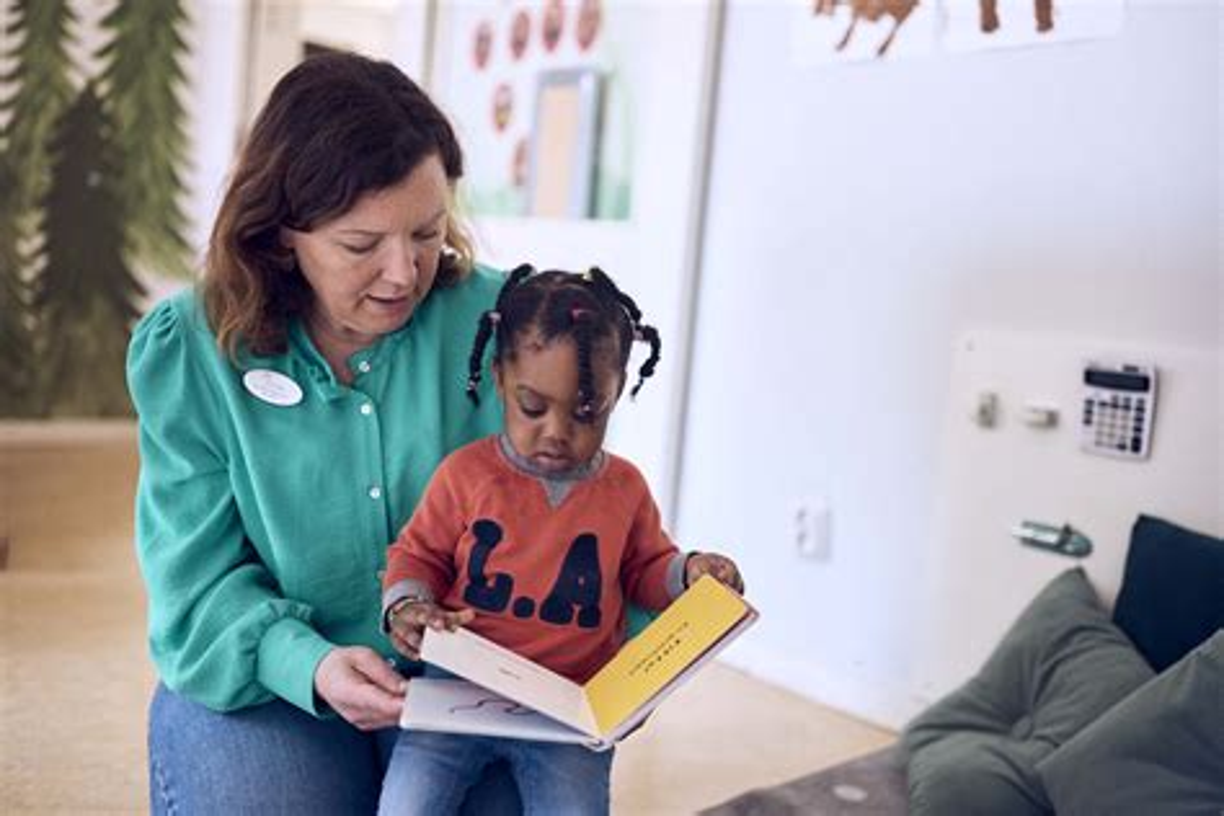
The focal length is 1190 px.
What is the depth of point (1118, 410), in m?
1.981
